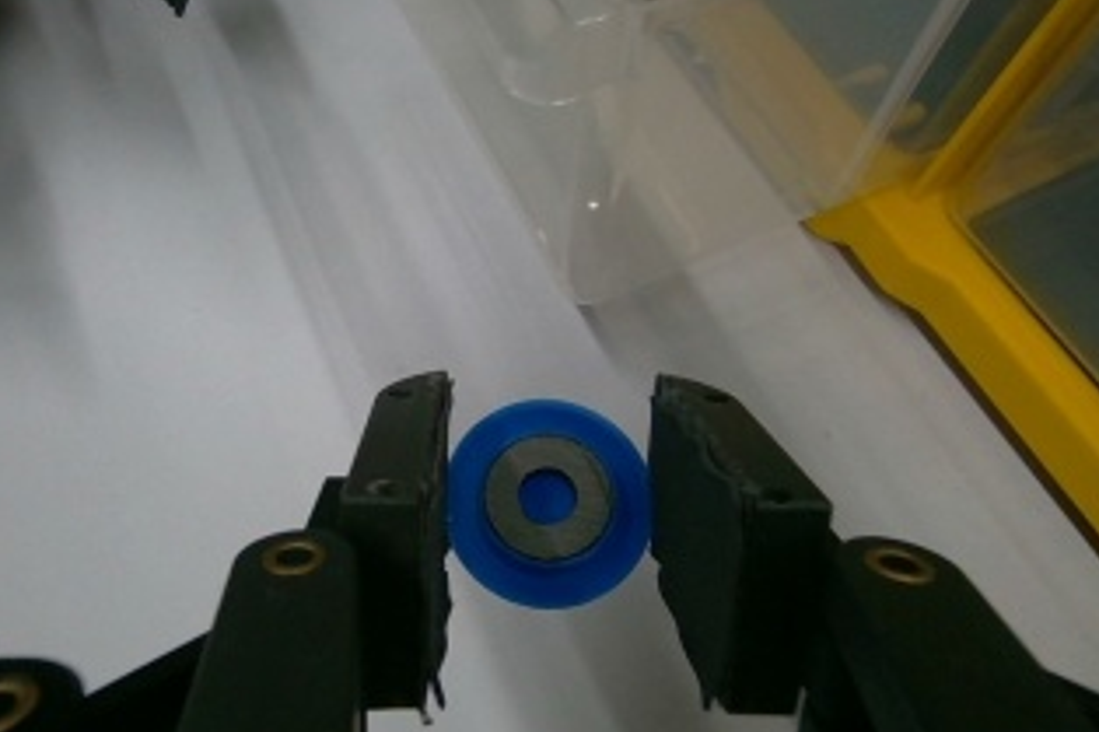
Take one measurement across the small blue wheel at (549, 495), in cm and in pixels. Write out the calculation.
Real span: about 2.3 cm
Edge pixels: (549, 401), (549, 607)
Span in the image = 607 - 401 = 206 px
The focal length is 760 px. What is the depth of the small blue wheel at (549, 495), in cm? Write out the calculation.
Distance from the camera = focal length * real span / span in the image = 760 * 2.3 / 206 = 8.5 cm
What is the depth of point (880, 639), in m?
0.057
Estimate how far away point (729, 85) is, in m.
0.123
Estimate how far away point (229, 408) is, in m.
0.189
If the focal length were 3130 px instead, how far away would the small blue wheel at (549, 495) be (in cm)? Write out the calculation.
Distance from the camera = focal length * real span / span in the image = 3130 * 2.3 / 206 = 34.9 cm
